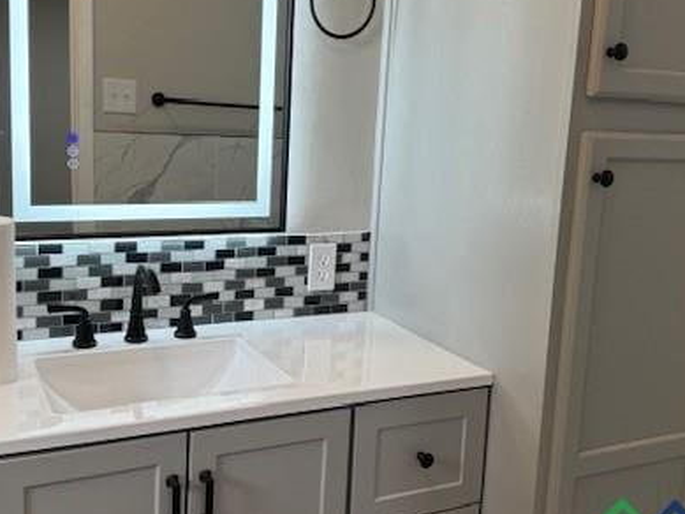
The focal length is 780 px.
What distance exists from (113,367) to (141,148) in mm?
456

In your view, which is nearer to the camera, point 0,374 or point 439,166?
point 0,374

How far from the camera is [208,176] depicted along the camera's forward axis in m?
1.71

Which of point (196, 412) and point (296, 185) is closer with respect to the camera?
point (196, 412)

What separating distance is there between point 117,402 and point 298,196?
0.62 m

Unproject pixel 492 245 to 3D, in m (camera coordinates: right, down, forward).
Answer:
(0.29, -0.02, 1.54)

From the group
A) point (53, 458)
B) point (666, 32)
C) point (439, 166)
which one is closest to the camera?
point (53, 458)

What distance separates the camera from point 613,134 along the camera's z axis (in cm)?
139

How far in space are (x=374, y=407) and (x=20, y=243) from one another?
0.77 m

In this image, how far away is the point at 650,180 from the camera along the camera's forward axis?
146cm

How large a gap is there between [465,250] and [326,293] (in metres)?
0.42

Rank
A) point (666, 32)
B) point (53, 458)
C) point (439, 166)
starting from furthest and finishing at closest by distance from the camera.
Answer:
1. point (439, 166)
2. point (666, 32)
3. point (53, 458)

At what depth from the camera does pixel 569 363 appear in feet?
4.72

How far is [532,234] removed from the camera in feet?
4.70

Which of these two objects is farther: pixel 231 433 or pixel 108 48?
pixel 108 48

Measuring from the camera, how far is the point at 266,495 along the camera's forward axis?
1.37m

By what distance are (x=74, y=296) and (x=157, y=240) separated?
0.68ft

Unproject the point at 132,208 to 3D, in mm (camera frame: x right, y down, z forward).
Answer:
(-445, -103, 1629)

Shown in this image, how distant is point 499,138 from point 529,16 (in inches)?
9.0

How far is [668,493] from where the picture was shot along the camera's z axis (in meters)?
1.64

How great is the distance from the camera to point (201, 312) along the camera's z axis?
5.71 ft

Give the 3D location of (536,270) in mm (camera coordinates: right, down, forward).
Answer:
(350, 23, 1433)

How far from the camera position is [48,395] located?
1.37m
